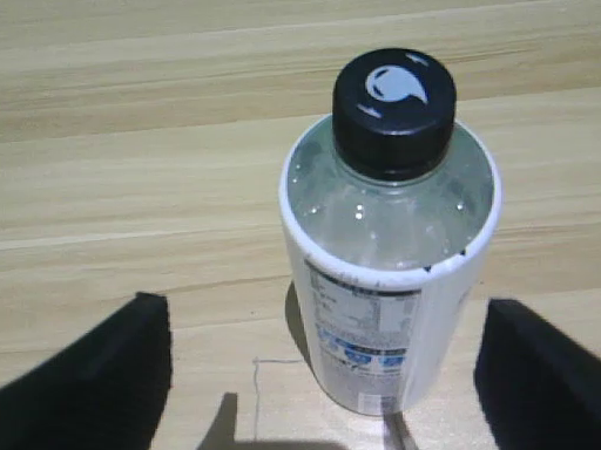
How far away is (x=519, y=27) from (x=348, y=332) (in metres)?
0.320

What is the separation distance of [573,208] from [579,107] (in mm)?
80

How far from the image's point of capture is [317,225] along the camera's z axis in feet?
0.520

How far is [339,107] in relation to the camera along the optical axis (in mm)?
136

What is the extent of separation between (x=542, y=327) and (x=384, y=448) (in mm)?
190

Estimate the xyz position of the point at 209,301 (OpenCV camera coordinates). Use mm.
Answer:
(-49, 42, 320)

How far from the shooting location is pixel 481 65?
395 mm

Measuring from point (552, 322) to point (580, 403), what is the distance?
0.770 ft

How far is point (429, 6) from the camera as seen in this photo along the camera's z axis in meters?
0.432

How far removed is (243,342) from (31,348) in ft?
0.368

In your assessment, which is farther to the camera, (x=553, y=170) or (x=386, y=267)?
(x=553, y=170)

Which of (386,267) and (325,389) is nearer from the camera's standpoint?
(386,267)

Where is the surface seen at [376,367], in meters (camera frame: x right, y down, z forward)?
(0.028, 0.052, 0.211)

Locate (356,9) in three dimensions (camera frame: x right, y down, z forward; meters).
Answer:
(0.042, -0.165, 0.436)

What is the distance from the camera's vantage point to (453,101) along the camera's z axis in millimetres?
134

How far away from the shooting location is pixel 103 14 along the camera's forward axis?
1.498 feet

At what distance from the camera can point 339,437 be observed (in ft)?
0.908

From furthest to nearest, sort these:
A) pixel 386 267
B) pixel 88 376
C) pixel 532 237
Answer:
pixel 532 237 > pixel 386 267 > pixel 88 376

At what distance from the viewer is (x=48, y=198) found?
1.204ft

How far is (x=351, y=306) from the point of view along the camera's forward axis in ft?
0.557

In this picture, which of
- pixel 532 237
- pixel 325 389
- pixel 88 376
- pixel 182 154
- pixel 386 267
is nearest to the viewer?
pixel 88 376

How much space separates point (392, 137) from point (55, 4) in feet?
1.409

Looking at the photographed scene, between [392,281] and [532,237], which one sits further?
[532,237]
